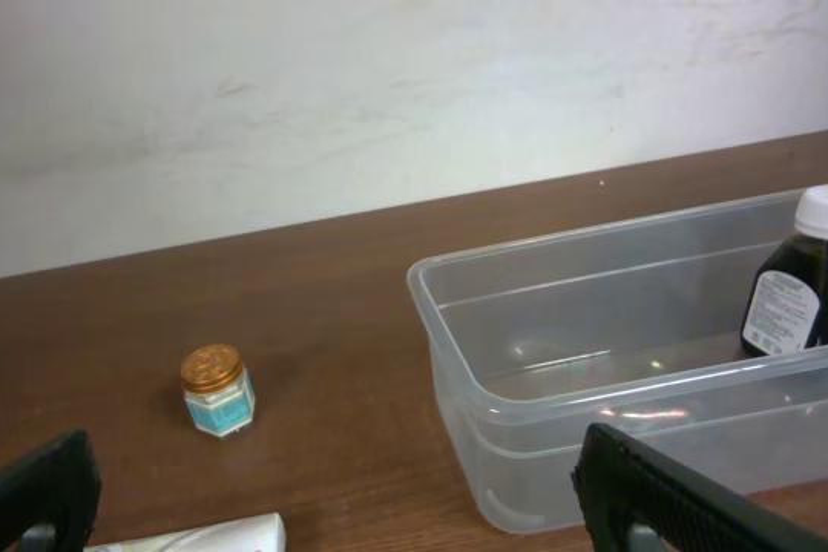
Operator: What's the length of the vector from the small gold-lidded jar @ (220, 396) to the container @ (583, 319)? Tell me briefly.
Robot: About 9.6 inches.
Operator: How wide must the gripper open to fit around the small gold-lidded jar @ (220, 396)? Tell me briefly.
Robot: The small gold-lidded jar @ (220, 396): about 1.6 inches.
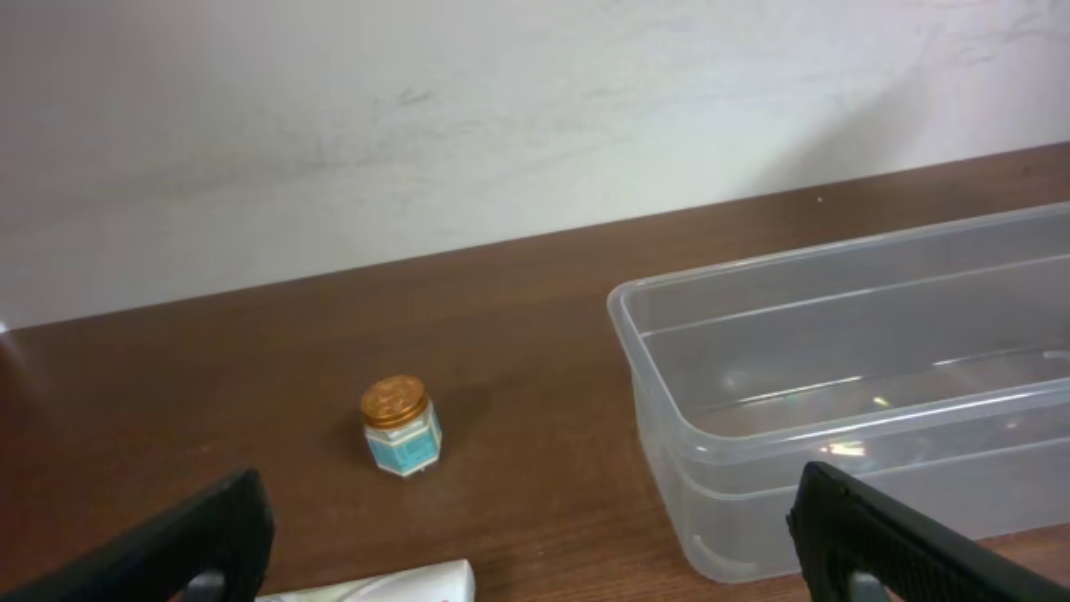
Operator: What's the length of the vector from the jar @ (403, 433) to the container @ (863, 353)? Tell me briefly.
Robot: About 11.3 inches.
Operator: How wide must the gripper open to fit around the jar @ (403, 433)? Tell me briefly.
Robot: The jar @ (403, 433): about 1.6 inches.
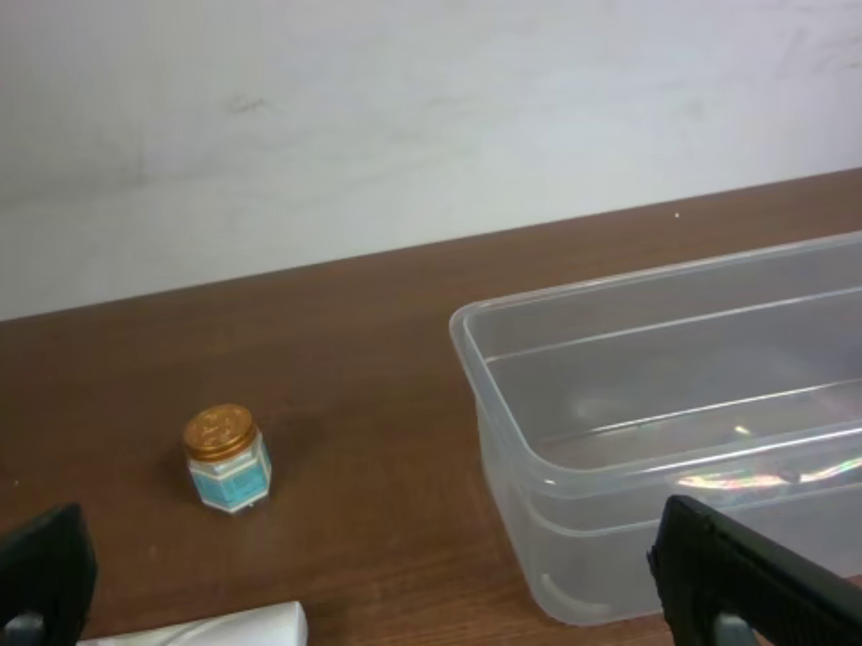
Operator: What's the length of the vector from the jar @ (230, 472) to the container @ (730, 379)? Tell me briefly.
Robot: About 11.5 inches.
